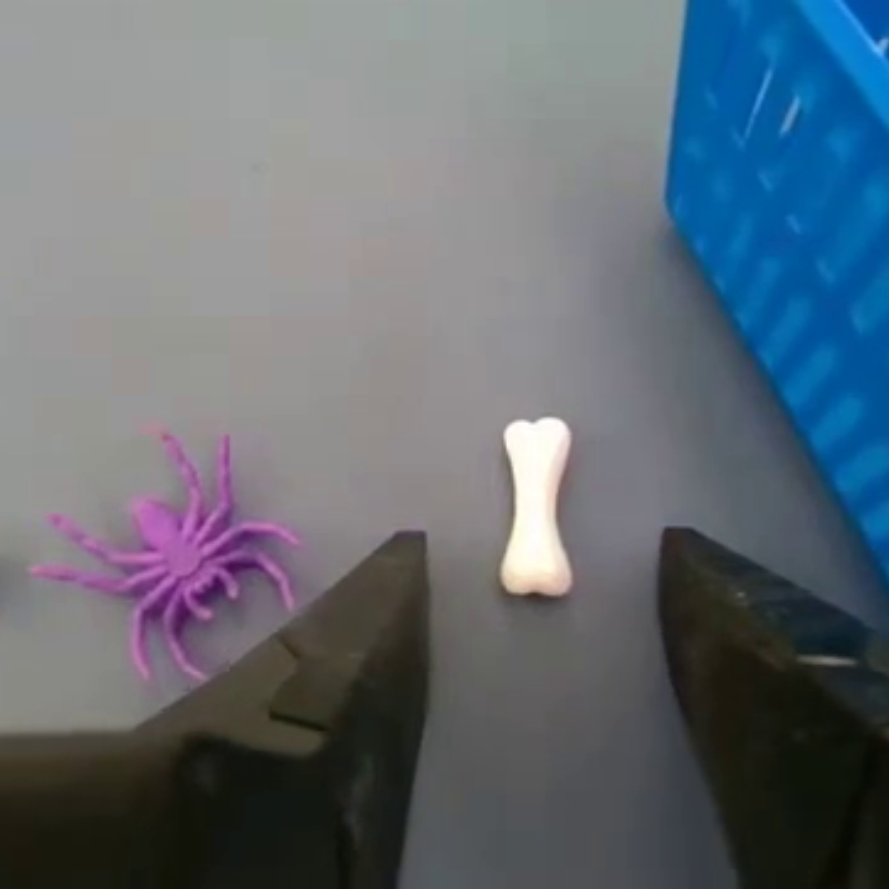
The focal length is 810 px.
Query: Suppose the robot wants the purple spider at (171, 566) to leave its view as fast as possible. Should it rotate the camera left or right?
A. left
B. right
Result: B
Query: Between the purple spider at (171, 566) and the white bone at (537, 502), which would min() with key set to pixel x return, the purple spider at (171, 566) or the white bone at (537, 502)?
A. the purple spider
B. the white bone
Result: A
